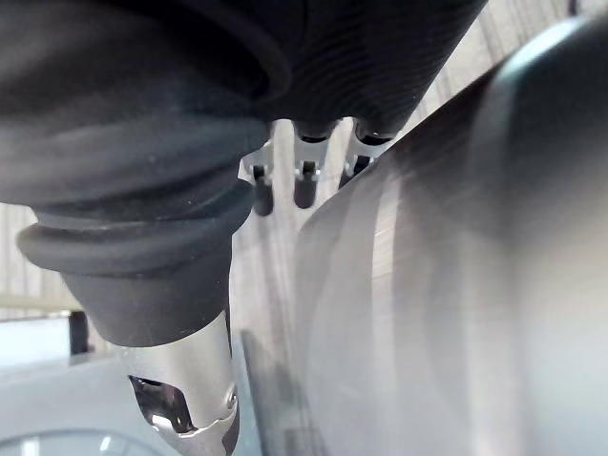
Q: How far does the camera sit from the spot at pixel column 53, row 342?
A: 27.4 inches
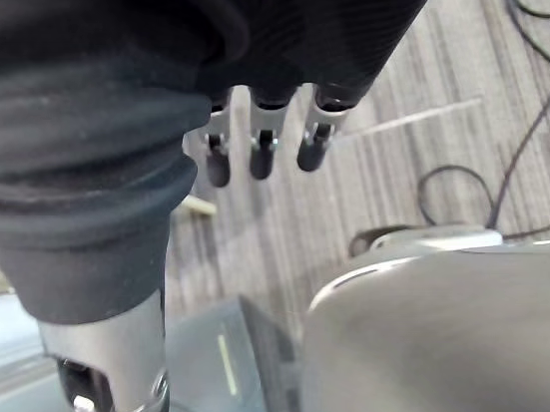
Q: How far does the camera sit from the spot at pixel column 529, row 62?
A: 21.1 inches
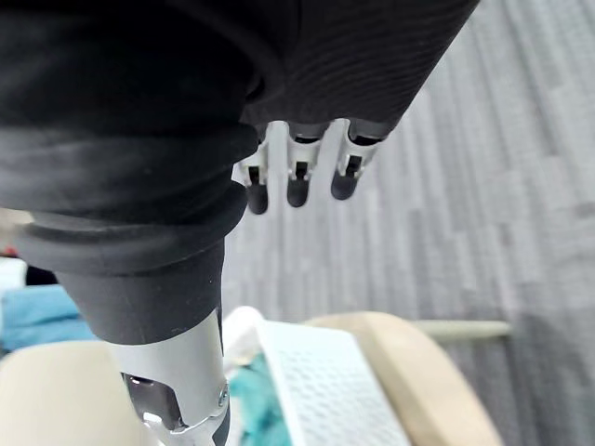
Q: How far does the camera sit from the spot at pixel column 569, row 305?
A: 19.0 inches
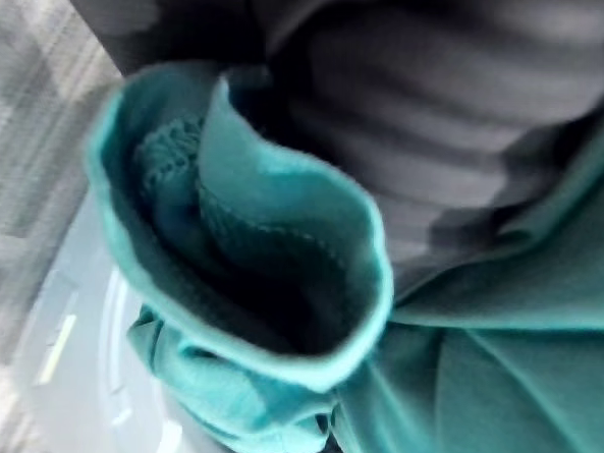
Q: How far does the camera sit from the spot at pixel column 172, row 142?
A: 2.5 inches
